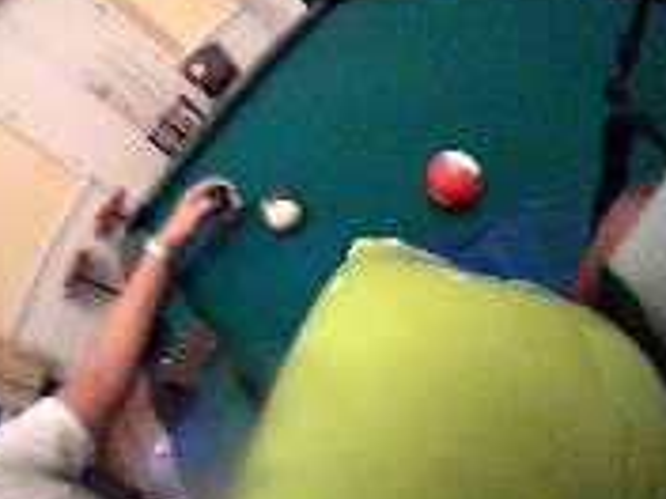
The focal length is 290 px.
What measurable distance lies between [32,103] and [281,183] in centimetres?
303.6

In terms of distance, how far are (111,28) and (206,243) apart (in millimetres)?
3221

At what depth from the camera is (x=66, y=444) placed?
0.257 meters

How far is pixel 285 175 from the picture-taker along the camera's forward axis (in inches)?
20.26

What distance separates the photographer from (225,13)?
2345 millimetres

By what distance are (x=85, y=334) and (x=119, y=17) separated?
3.368 metres

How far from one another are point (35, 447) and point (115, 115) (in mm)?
3082

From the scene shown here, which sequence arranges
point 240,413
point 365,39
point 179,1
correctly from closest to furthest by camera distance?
point 240,413
point 365,39
point 179,1

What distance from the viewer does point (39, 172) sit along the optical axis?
5.662 feet

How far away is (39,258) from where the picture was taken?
180.3 cm

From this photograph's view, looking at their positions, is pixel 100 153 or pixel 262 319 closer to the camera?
pixel 262 319

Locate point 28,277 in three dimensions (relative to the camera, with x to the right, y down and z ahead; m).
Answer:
(-2.716, 0.252, 1.733)

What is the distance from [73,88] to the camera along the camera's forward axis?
184.0 cm

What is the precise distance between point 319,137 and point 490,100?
0.287 metres

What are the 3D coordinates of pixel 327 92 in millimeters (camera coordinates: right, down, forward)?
(-1, -338, 591)

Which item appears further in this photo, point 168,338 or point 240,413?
point 168,338

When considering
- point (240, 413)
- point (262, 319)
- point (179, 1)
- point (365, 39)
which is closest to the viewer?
point (240, 413)

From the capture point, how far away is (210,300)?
0.459 meters

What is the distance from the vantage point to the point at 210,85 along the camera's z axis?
2.346m

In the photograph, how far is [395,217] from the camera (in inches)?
13.80

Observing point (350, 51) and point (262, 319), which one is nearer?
point (262, 319)

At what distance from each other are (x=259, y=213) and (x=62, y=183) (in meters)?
2.747

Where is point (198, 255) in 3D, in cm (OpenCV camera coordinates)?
(-26.8, 1.1, 54.8)
